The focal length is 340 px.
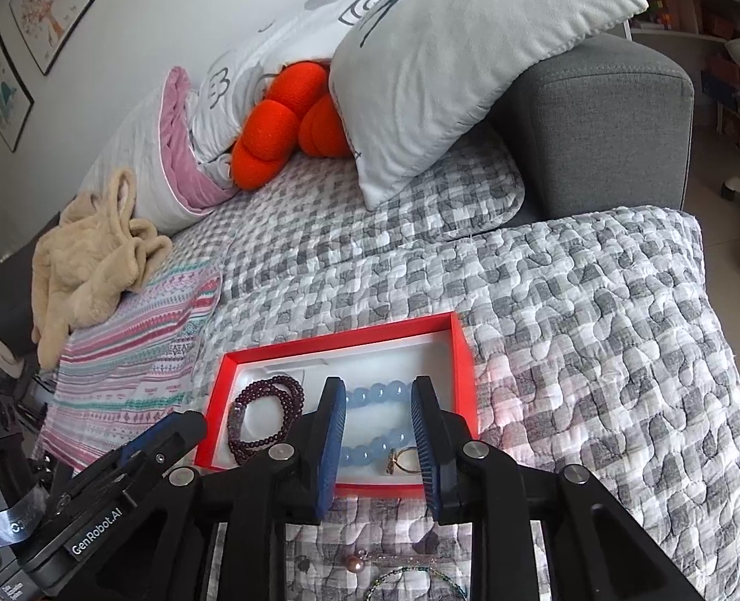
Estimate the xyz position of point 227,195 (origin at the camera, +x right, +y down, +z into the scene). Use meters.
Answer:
(-0.375, -0.275, 0.791)

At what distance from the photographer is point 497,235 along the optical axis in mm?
284

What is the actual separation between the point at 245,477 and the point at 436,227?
1.066 ft

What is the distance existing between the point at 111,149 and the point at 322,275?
3.646 ft

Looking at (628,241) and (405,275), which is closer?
(628,241)

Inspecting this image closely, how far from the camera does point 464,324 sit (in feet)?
0.773

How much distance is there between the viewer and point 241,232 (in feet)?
1.877

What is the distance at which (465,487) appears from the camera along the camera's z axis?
0.066 meters

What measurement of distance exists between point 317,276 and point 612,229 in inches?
11.61

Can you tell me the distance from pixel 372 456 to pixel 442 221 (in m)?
0.263

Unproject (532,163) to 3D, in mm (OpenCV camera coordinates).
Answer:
(162, -138, 288)

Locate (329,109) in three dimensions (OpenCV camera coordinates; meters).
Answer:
(-0.071, -0.329, 0.506)

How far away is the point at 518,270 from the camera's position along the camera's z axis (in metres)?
0.244

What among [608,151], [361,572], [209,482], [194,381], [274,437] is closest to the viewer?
[209,482]

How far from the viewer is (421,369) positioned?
18.2 cm

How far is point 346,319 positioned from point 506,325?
5.34 inches

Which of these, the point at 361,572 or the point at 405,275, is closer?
the point at 361,572

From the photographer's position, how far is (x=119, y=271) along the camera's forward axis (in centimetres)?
62.2

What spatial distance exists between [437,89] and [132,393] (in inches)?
25.32

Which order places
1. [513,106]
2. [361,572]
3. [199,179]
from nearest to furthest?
[361,572]
[513,106]
[199,179]

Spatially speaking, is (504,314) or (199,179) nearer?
(504,314)

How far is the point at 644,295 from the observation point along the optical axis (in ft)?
0.579

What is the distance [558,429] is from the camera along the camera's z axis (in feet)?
0.531
